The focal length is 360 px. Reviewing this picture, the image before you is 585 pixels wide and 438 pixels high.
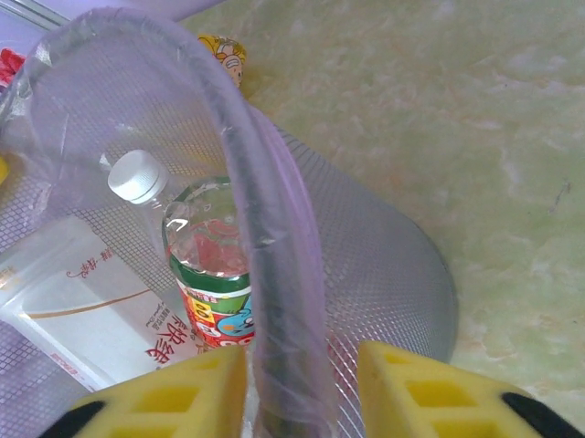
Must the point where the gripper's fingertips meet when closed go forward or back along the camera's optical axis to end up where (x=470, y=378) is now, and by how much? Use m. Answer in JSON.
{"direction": "back", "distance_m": 0.024}

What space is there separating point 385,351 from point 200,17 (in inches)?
25.27

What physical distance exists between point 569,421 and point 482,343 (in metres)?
0.07

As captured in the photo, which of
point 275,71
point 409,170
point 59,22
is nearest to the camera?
point 409,170

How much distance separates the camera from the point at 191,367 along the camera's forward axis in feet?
0.25

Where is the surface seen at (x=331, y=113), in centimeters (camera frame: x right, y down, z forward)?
(4.1, -12.1, 40.4)

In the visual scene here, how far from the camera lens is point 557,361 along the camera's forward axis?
25.8 cm

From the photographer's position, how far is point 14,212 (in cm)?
22.7

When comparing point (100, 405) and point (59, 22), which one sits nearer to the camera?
point (100, 405)

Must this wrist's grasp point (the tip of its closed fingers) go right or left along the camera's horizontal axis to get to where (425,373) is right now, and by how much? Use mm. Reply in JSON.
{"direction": "right", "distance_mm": 24}

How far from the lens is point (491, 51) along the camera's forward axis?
0.31m

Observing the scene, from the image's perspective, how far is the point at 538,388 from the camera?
0.859 feet

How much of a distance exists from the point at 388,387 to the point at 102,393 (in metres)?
0.05

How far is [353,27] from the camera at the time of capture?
40.3 centimetres

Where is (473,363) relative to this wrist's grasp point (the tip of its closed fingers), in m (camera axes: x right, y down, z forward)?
(0.144, 0.081, 0.195)

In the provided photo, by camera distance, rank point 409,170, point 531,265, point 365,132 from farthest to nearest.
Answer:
point 365,132
point 409,170
point 531,265

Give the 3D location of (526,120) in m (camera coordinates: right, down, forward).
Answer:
(0.191, -0.082, 0.291)

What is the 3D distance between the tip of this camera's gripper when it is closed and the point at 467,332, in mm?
252

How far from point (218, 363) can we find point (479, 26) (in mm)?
372

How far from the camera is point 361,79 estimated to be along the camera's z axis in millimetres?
388

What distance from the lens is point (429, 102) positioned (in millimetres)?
341

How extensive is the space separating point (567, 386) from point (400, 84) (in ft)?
0.96

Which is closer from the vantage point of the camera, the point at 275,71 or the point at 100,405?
the point at 100,405

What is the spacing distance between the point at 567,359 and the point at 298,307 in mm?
272

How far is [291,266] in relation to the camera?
0.09 metres

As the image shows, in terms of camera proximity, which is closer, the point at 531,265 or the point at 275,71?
the point at 531,265

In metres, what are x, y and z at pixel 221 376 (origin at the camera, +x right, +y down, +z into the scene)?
(-0.015, 0.032, 0.072)
